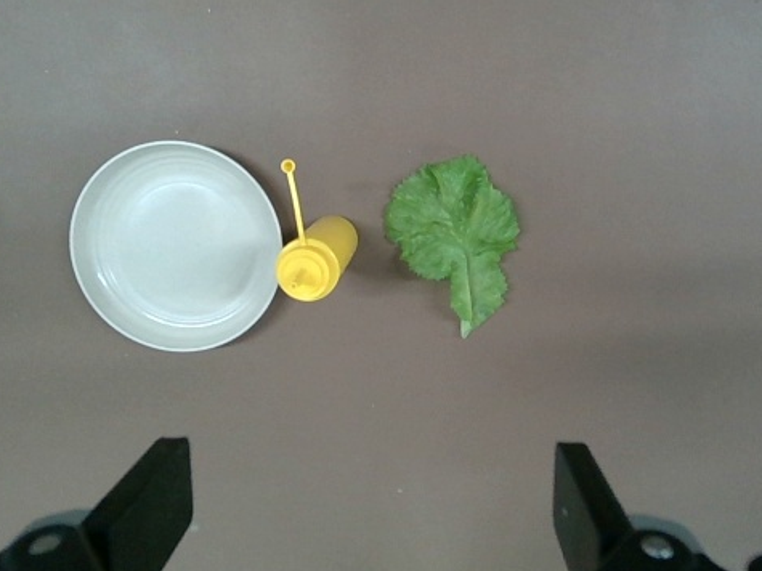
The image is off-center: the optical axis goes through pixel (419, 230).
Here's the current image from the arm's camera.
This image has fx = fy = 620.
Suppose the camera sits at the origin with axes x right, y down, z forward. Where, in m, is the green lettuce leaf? (0.031, -0.003, 0.573)
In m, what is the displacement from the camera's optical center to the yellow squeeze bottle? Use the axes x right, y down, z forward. (-0.075, 0.022, 0.443)
